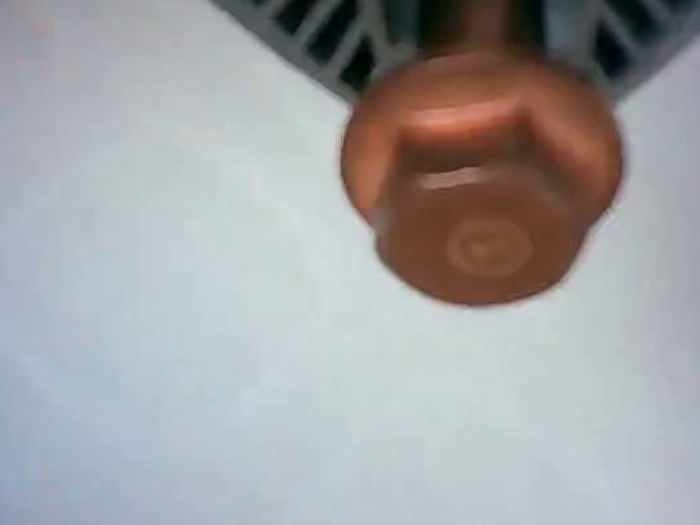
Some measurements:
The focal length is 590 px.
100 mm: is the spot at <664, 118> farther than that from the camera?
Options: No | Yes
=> Yes
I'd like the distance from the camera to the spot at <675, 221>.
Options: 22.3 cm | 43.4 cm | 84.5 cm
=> 22.3 cm
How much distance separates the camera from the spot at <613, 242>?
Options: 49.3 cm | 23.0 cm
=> 23.0 cm
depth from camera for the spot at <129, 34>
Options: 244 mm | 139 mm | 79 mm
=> 244 mm
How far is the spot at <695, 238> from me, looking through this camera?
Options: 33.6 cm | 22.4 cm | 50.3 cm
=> 22.4 cm
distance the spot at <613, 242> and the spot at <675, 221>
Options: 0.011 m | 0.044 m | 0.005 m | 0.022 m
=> 0.022 m
